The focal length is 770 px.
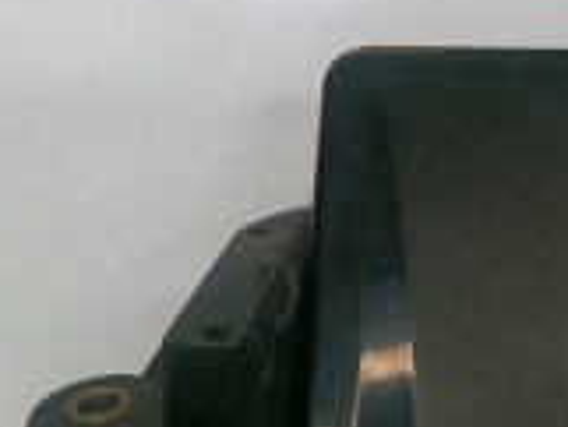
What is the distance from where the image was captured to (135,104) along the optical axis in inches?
5.58

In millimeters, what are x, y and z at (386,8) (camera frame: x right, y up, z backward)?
(20, 39, -147)

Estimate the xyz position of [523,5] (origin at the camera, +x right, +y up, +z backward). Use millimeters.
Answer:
(46, 40, -143)

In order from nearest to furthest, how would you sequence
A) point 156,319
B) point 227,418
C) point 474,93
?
point 227,418 → point 474,93 → point 156,319

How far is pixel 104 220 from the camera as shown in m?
0.131

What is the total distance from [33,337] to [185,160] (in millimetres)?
36

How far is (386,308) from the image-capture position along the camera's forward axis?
7.8 centimetres

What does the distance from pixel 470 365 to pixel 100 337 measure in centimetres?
6.5

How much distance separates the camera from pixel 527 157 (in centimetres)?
8.3

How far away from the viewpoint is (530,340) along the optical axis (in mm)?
74

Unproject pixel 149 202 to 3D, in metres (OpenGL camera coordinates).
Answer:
(-0.021, 0.002, -0.131)

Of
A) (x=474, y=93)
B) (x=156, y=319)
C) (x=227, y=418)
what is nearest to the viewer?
(x=227, y=418)

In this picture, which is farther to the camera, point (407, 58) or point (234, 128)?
point (234, 128)

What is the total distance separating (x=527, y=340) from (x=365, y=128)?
3.1cm

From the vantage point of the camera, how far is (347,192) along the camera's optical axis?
0.085 metres

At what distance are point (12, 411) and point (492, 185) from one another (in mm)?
76

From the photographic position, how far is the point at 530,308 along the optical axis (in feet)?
0.249

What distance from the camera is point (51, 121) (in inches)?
5.59

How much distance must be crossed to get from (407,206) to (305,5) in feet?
0.254

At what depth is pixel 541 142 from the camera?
3.30 inches
